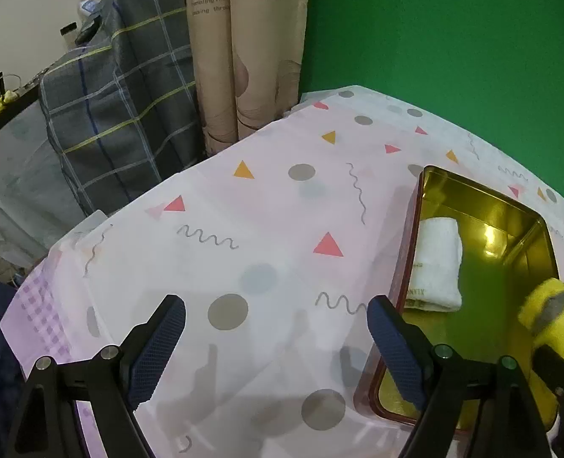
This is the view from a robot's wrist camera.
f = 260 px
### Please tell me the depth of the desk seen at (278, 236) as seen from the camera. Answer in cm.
Around 24.4 centimeters.

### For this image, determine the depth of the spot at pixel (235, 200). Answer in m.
Approximately 0.276 meters.

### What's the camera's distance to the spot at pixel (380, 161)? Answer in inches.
About 12.4 inches.

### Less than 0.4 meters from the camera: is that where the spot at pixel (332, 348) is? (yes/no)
yes

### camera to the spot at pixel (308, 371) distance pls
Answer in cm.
Estimated at 16.8 centimeters.

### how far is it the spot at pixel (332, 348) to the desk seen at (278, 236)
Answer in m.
Estimated: 0.114 meters.

